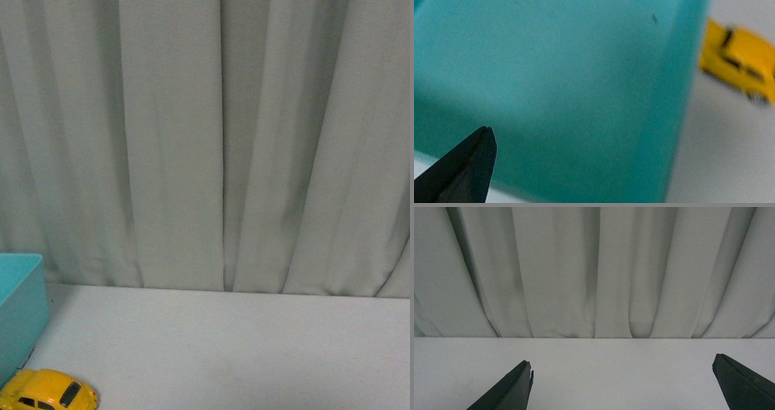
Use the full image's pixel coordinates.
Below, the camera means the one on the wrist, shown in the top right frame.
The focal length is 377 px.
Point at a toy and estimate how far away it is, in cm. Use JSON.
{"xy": [744, 62], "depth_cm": 31.1}
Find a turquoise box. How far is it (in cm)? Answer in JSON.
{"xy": [531, 7], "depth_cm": 36.0}
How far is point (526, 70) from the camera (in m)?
0.32
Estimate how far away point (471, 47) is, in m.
0.32
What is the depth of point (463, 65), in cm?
31.4
